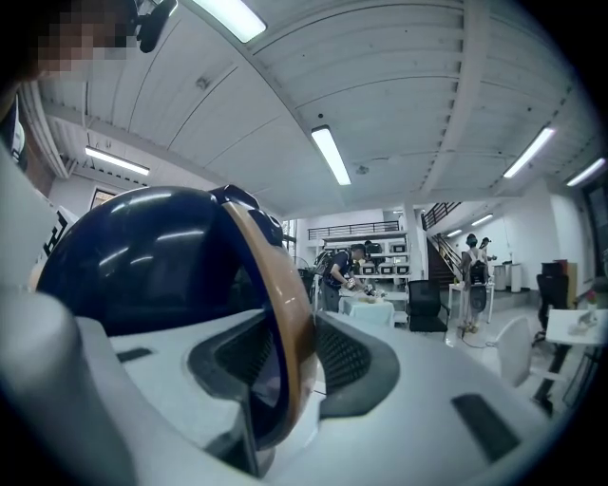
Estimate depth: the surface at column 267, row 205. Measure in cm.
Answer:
377
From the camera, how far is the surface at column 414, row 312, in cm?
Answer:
153
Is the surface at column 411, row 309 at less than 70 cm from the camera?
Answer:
Nope
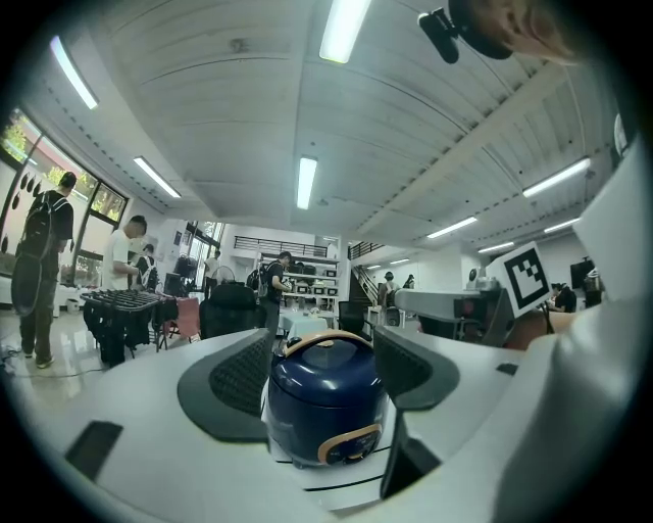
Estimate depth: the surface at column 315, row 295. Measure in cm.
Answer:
336
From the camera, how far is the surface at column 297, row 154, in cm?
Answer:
187
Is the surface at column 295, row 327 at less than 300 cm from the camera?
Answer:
Yep
